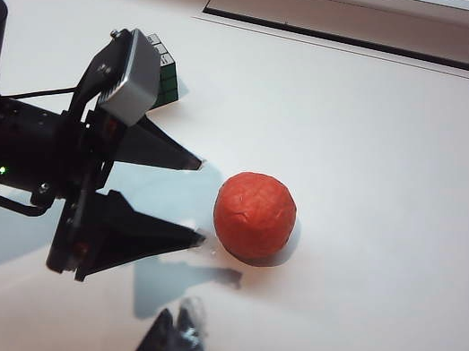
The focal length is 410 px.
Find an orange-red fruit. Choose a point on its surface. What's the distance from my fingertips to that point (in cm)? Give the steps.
Where the fingertips would meet: at (176, 316), depth: about 9.6 cm
Orange-red fruit: at (255, 208), depth: about 32.3 cm
Forward = object depth - fingertip depth = 32.3 - 9.6 = 22.7 cm
Right of the fingertips: about 4.1 cm
Down from the fingertips: about 0.3 cm
Distance = sqrt(forward^2 + right^2 + down^2) = sqrt(22.7^2 + 4.1^2 + 0.3^2) = 23.1 cm
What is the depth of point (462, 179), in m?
0.421
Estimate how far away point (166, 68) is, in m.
0.441
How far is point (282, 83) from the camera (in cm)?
50.2
